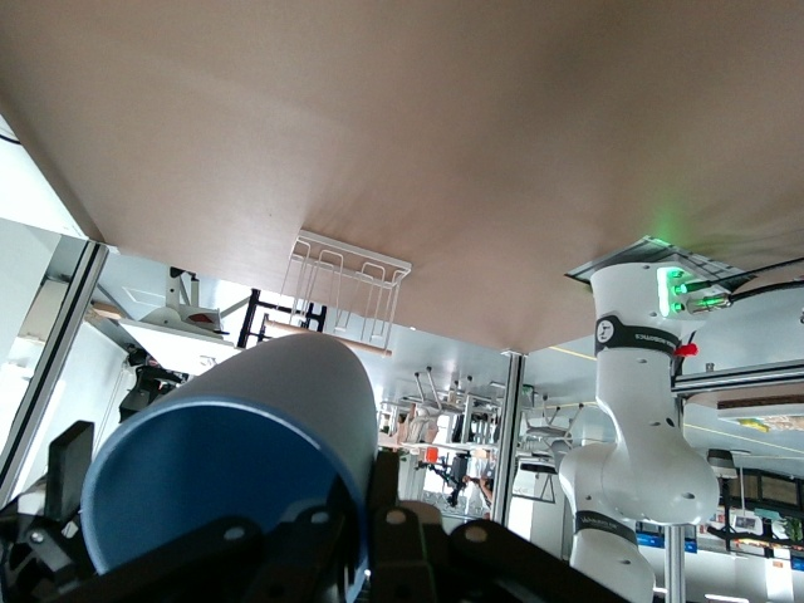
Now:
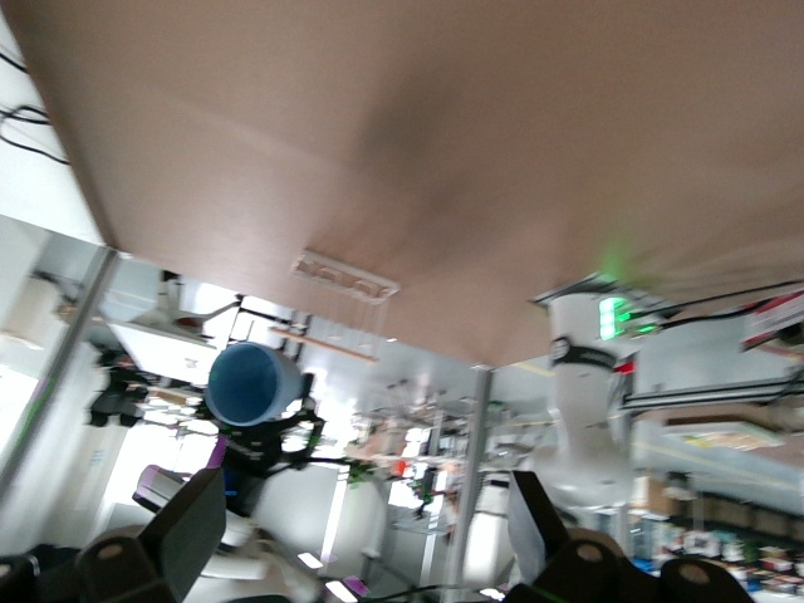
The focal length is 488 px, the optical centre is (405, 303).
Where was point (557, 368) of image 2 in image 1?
[604, 353]
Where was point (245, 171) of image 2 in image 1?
[217, 136]
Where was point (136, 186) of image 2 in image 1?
[102, 166]
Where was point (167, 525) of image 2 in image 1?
on the gripper
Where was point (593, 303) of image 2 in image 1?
[647, 273]
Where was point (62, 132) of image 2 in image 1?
[2, 105]
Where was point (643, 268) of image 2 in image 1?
[710, 226]
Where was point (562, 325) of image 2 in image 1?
[609, 302]
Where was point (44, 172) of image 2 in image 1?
[1, 157]
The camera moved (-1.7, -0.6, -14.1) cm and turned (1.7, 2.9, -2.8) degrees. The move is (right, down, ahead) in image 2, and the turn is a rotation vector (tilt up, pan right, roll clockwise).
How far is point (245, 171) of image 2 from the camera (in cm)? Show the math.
Same point in image 1: (217, 136)
Lens distortion: small
With the camera's turn undone = (217, 136) rotated by (-1.7, -2.9, 2.8) degrees = (198, 139)
Disparity in x = 198 − 245 = -47 px
Pixels from centre = 198 − 405 = -207 px
Depth = (focal length × move right − pixels from centre × move ahead) ÷ disparity = (488 × (-1.7) − (-207) × (-14.1)) ÷ (-47) = (-829.6 − 2918.7) ÷ (-47) = -3748.3 ÷ (-47) = 79.8 cm
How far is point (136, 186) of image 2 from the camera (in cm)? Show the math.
Same point in image 1: (102, 166)
Lens distortion: small
With the camera's turn undone = (102, 166) rotated by (-1.7, -2.9, 2.8) degrees = (76, 162)
Disparity in x = 76 − 136 = -60 px
Pixels from centre = 76 − 405 = -329 px
Depth = (focal length × move right − pixels from centre × move ahead) ÷ disparity = (488 × (-1.7) − (-329) × (-14.1)) ÷ (-60) = (-829.6 − 4638.9) ÷ (-60) = -5468.5 ÷ (-60) = 91.1 cm
